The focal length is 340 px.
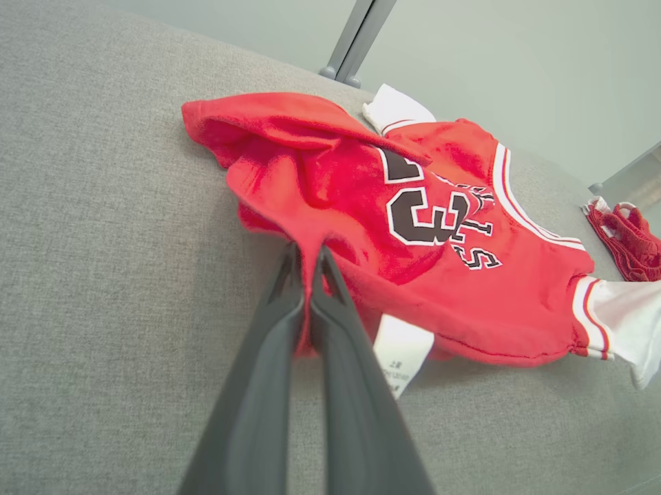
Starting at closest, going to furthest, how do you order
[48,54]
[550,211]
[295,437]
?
[295,437] < [48,54] < [550,211]

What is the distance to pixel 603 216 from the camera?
0.507 meters

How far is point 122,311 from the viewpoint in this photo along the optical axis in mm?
164

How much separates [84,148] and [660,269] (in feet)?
2.072

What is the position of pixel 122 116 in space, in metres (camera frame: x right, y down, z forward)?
(-0.153, -0.097, 0.226)

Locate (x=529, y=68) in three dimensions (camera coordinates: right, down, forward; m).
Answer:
(0.481, -0.436, 0.829)

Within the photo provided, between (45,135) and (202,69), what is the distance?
0.164 m

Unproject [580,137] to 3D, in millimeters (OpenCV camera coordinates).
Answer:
(734, -326, 1025)

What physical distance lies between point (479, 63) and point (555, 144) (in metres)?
0.419

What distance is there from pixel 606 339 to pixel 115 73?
1.459 ft

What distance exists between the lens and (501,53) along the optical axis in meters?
0.791

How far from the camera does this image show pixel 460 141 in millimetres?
377

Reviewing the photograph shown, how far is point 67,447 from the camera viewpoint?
13.2 centimetres

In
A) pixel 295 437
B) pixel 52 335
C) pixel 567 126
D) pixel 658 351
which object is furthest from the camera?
pixel 567 126

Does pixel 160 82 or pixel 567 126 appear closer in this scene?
pixel 160 82

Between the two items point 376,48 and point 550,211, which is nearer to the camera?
point 550,211

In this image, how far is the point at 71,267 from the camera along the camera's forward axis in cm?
16.2

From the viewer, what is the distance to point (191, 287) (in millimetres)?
187

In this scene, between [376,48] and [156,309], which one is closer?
[156,309]

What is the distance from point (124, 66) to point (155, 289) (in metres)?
0.211

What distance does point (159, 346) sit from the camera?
0.543ft

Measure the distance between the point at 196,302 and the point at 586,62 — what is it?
3.515ft

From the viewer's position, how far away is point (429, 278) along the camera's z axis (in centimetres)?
25.9
